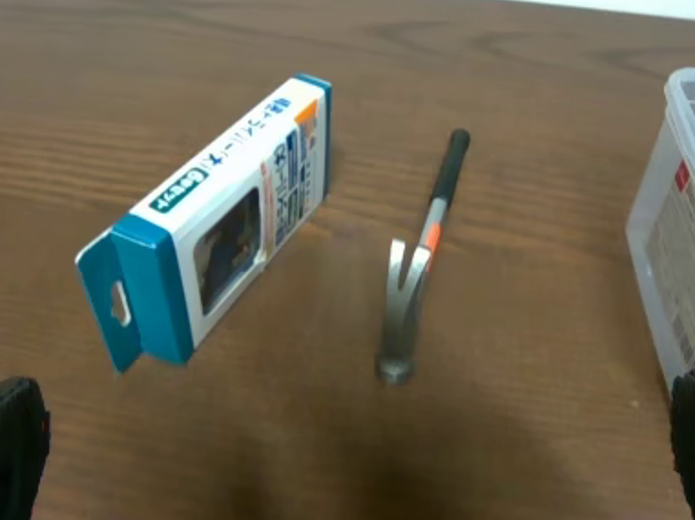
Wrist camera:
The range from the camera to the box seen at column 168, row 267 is 22 cm.
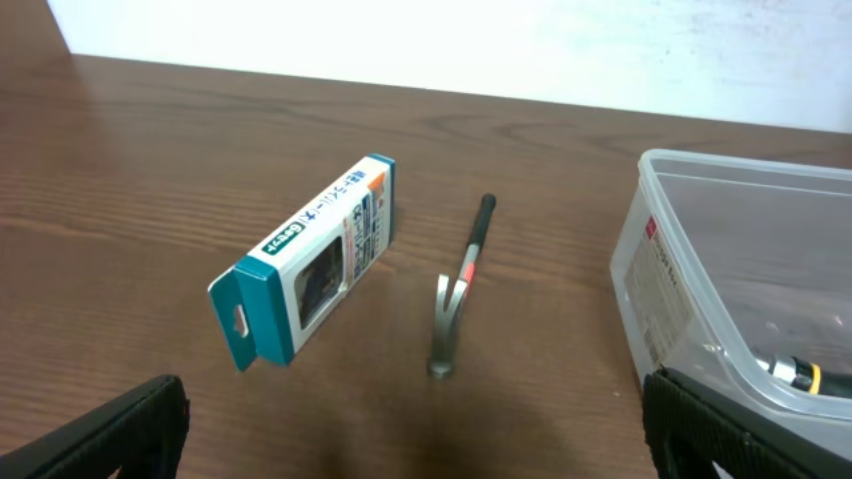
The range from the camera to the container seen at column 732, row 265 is 33 cm.
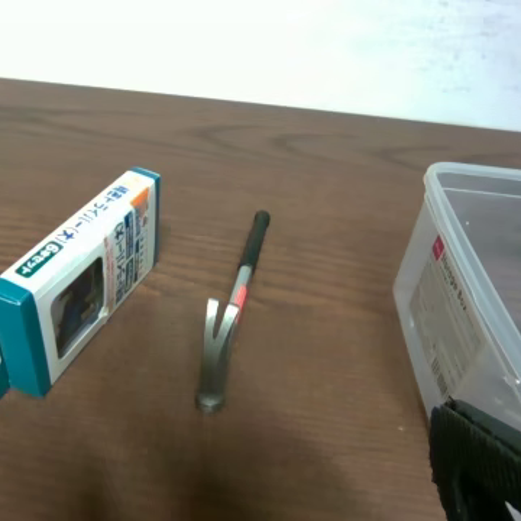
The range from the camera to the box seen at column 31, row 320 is 22 cm.
